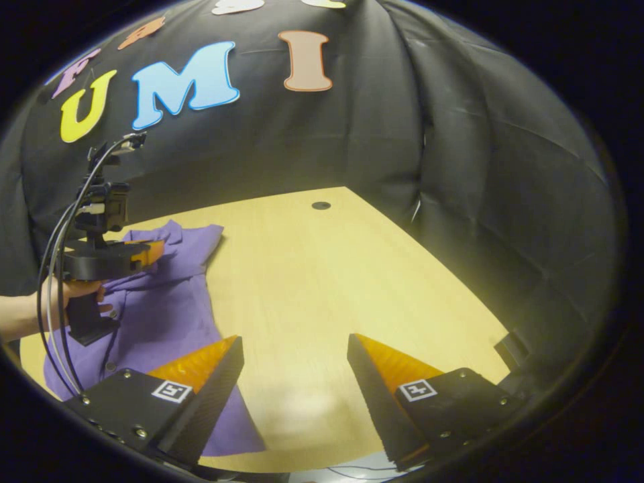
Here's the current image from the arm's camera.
**Question:** The spot at pixel (x=371, y=98) vs the table at (x=322, y=282), which is nearer the lens? Tell me briefly.
**Answer:** the table at (x=322, y=282)

**Question:** What is the distance between the spot at pixel (x=175, y=327) and the garment at (x=168, y=308), measured point to point? Roughly is fine. Tell me briefly.
**Answer:** I get 0.05 m.

**Question:** Guess how far the garment at (x=168, y=308) is from the lens. Roughly is fine. Tell me briefly.
**Answer:** That's 0.27 m.

**Question:** Which one is less deep in the scene, the spot at pixel (x=198, y=276) or the spot at pixel (x=243, y=320)? Tell me briefly.
**Answer:** Should be the spot at pixel (x=243, y=320).

**Question:** Check: the spot at pixel (x=190, y=112) nearer than 0.2 m to camera?
**Answer:** No.

**Question:** Estimate how far the table at (x=322, y=282) lies from the spot at pixel (x=190, y=112) in the physical scene. Roughly is fine. Tell me briefly.
**Answer:** Somewhere around 0.63 m.

**Question:** Compare the spot at pixel (x=175, y=327) with the spot at pixel (x=312, y=136): which one is closer to the camera? Tell me briefly.
**Answer:** The spot at pixel (x=175, y=327), by the look of it.

**Question:** What's the range from the camera to the spot at pixel (x=184, y=339)? Roughly is fine. Tell me briefly.
**Answer:** Looks like 0.23 m.

